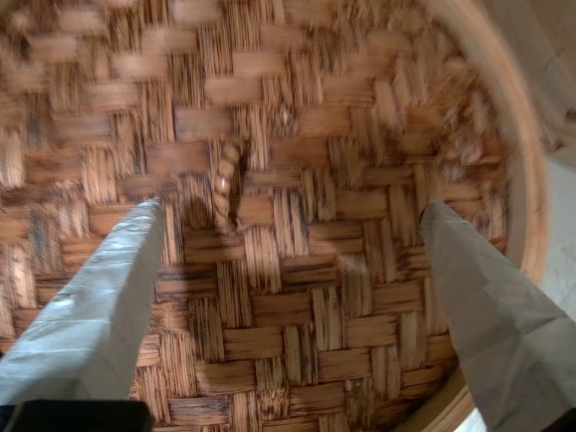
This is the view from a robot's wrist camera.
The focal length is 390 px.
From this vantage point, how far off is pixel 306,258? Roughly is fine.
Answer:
About 0.16 meters.
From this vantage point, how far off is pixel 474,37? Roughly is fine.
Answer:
About 0.17 meters.
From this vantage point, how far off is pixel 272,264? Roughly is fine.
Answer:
About 0.16 meters.
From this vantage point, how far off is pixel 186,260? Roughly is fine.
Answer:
About 0.15 meters.
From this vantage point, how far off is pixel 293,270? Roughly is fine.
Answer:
About 0.16 meters.
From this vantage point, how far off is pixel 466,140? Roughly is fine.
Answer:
About 0.17 meters.
